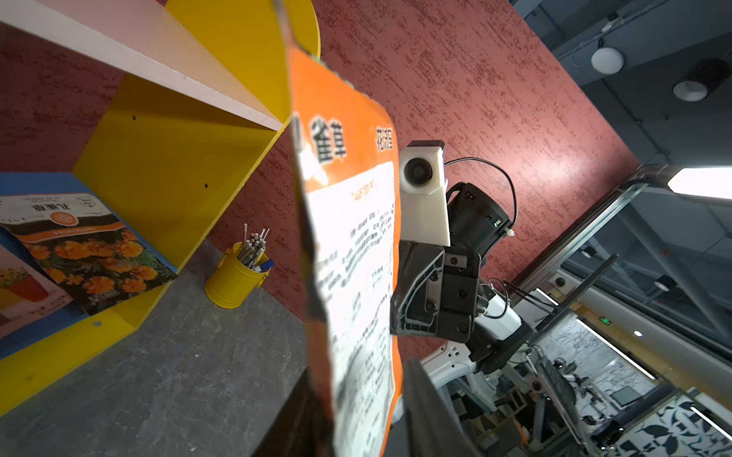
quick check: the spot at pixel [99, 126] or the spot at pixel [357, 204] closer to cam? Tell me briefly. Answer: The spot at pixel [357, 204], I think.
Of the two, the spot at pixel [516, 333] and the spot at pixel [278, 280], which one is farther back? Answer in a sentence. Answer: That's the spot at pixel [278, 280].
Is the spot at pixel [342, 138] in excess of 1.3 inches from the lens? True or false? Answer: true
